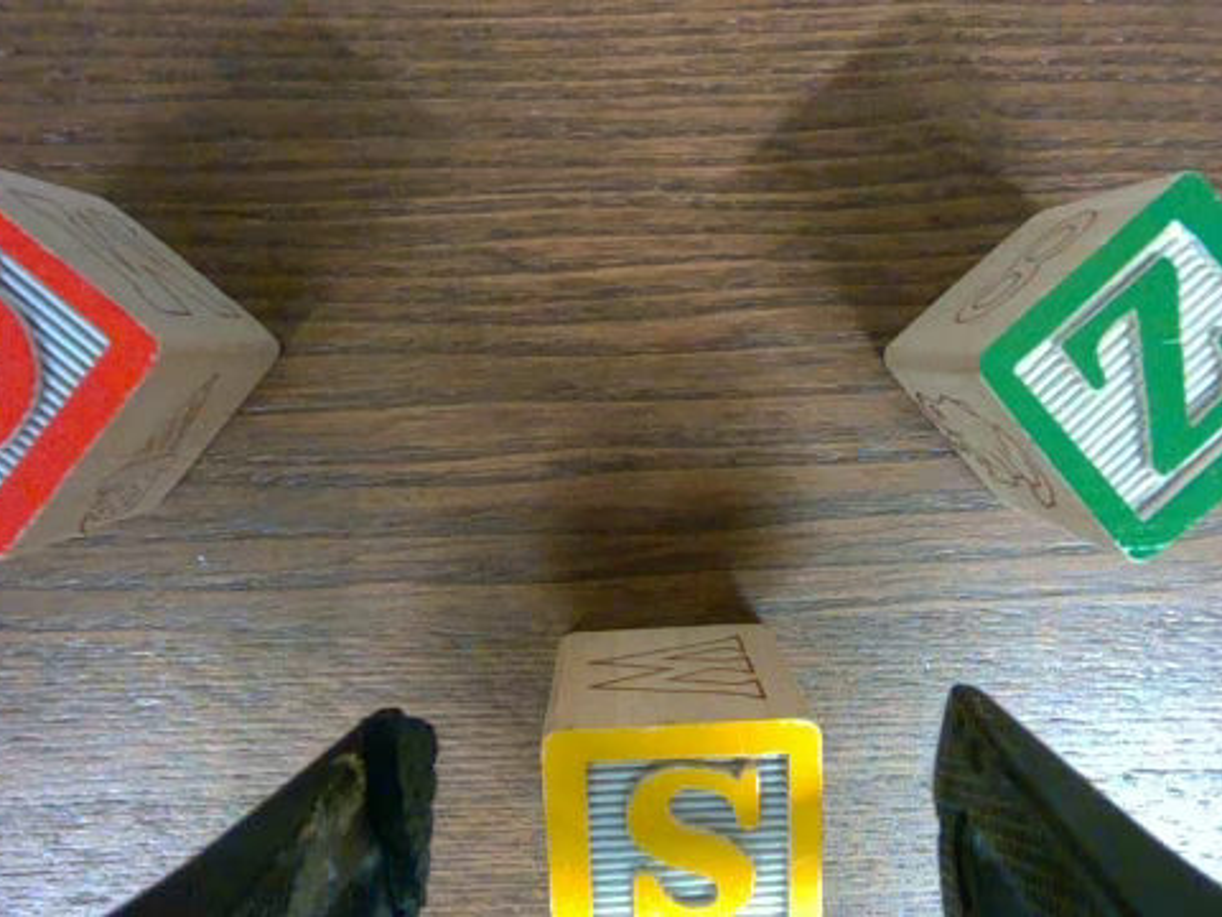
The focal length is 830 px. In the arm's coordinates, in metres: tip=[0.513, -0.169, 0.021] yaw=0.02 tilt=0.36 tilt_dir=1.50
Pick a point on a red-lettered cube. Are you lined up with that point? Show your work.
Red-lettered cube: pixel (57, 360)
Spot straight below the gripper: (647, 753)
Gap right in the picture ≈ -0.059 m
Gap up in the picture ≈ 0.044 m
Picture right, in the arm's axes = (cos(yaw), sin(yaw)) = (cos(0.02), sin(0.02)) = (1.000, 0.020)
Picture up, in the arm's axes = (-sin(yaw), cos(yaw)) = (-0.020, 1.000)
Move = gap right × picture right + gap up × picture up = -0.059 × (1.000, 0.020) + 0.044 × (-0.020, 1.000) = (-0.060, 0.043) m
Goal = tip + move = (0.513, -0.169) + (-0.060, 0.043) = (0.453, -0.126) m
Distance to move = √((-0.060)² + 0.043²) = 0.074 m
Lined up (within 0.02 m)? 0.074 ≥ 0.02, so no
